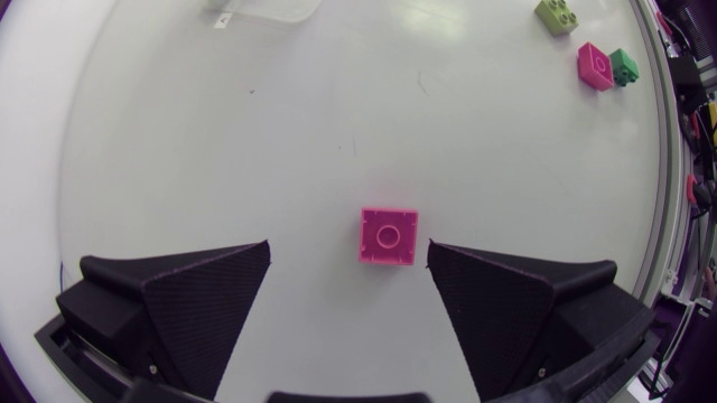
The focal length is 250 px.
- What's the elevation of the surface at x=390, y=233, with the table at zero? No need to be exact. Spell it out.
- twenty millimetres
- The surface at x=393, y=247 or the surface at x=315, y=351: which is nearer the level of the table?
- the surface at x=315, y=351
